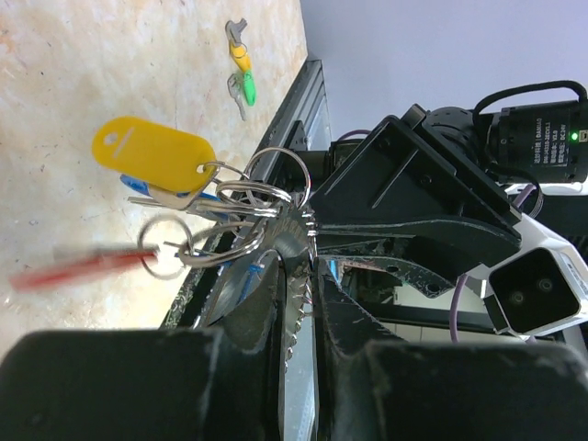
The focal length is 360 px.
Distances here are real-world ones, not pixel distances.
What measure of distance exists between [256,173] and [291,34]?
255mm

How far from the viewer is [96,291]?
0.727ft

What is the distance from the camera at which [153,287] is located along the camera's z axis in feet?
0.899

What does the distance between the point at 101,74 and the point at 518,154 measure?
0.273 m

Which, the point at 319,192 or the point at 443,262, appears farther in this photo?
the point at 443,262

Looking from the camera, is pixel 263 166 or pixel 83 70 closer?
pixel 83 70

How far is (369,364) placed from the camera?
41 millimetres

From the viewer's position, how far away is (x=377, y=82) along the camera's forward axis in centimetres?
73.4

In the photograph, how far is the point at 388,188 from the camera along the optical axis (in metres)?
0.178

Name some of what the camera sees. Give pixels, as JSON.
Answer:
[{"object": "yellow tag", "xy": [152, 152]}]

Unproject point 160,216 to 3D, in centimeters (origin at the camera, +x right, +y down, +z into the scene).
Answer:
(-10.7, -0.4, 27.7)

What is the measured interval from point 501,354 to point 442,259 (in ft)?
0.637

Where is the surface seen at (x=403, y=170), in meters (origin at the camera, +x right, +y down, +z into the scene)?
(0.055, -0.026, 0.186)

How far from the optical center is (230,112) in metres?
0.379

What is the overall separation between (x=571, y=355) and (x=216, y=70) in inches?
14.49

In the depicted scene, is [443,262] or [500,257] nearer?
[500,257]

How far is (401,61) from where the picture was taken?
0.692 m

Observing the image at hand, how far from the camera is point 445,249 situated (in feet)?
0.695
